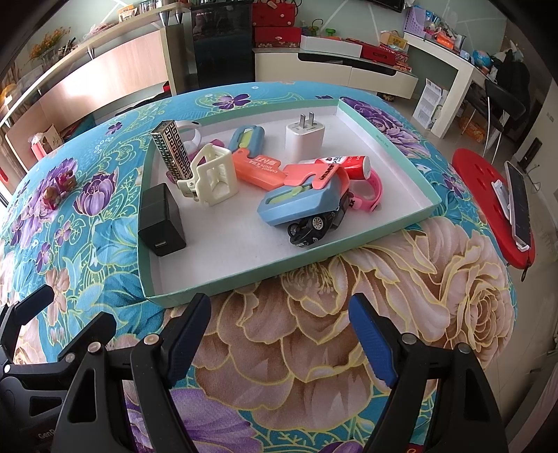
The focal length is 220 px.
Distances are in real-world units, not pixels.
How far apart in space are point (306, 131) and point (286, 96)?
7.78 inches

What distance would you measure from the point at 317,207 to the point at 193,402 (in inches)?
6.79

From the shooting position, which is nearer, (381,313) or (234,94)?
(381,313)

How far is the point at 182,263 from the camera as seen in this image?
0.572ft

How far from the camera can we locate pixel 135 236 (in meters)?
0.18

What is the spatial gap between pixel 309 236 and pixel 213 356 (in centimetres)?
11.7

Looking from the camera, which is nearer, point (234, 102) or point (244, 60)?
point (234, 102)

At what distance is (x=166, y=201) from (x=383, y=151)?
0.26m

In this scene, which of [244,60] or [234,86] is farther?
[244,60]

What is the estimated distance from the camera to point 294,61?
96.3cm

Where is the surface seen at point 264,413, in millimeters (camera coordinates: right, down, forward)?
(-10, 125, 116)

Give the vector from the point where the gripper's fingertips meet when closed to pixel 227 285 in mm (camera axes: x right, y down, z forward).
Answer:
(-38, -3, 22)

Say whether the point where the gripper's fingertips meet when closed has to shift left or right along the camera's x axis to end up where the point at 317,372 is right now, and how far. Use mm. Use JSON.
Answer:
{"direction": "right", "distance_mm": 27}

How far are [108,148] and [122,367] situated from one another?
38.4 centimetres

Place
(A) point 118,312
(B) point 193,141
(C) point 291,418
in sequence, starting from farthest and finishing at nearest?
(B) point 193,141 → (A) point 118,312 → (C) point 291,418

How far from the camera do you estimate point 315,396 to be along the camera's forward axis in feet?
0.40

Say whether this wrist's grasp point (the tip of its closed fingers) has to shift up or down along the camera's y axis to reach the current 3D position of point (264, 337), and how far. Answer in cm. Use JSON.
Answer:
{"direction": "down", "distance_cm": 3.5}

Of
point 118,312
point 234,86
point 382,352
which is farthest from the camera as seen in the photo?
point 234,86

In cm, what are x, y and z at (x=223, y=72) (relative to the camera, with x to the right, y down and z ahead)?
(-31.4, -96.9, 92.9)

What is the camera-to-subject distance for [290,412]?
0.12 m

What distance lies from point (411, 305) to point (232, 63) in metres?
1.35

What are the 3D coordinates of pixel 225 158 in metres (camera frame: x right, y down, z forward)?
(-0.045, -0.070, 0.170)

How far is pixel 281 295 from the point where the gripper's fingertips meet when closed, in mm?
34

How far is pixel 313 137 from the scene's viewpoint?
211 millimetres

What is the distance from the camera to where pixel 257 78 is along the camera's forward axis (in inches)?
40.85

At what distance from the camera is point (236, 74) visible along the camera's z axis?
0.96 metres

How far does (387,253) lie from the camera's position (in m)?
0.18
